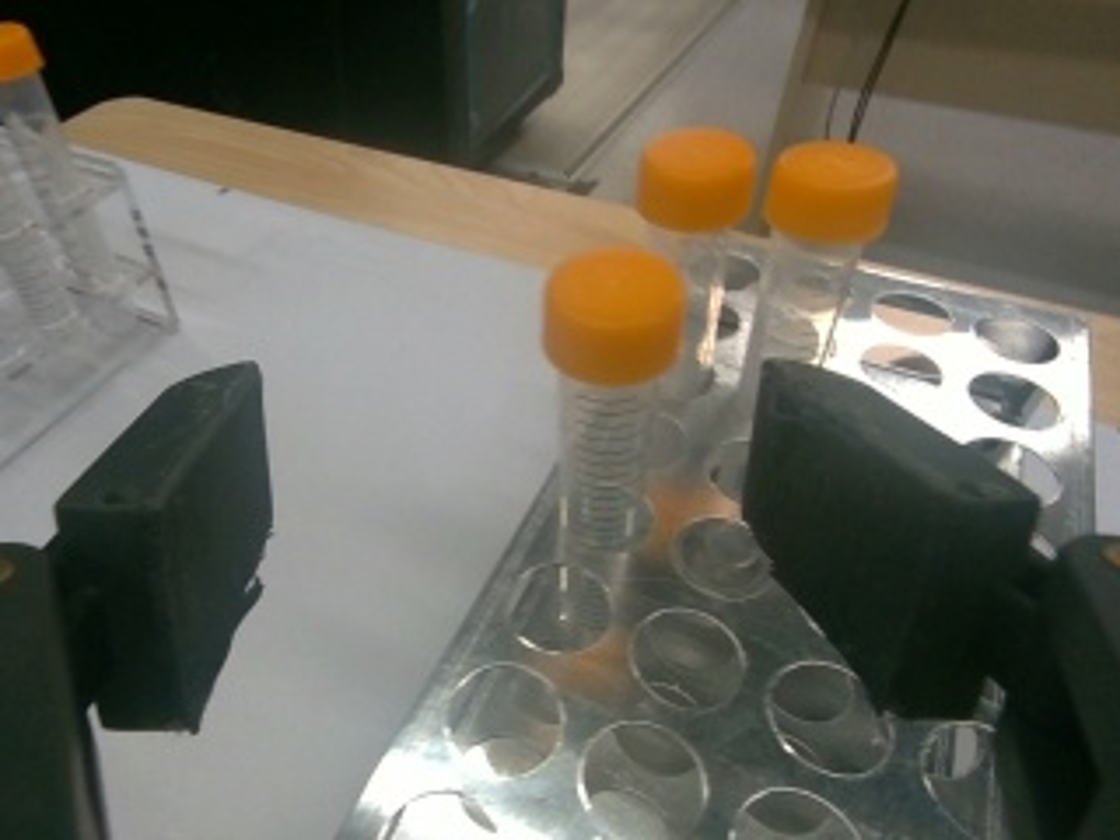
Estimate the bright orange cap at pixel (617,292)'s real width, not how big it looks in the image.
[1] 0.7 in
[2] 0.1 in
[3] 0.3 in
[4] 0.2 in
1
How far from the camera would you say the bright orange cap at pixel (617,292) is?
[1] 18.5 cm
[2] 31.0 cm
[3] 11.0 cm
3
